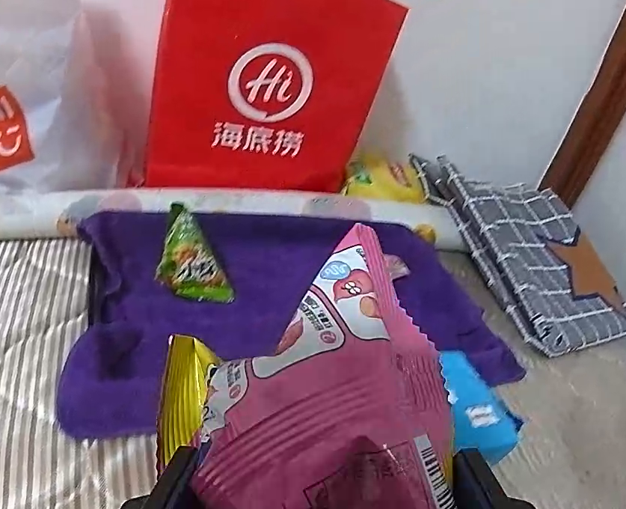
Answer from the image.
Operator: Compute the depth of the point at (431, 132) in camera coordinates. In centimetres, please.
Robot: 66.5 cm
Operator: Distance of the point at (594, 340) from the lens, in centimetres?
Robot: 47.5 cm
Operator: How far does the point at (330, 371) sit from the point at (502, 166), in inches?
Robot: 29.6 in
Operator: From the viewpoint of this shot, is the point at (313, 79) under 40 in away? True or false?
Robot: True
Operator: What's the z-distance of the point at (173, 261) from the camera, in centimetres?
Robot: 36.0 cm
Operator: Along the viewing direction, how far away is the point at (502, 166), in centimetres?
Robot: 74.3 cm
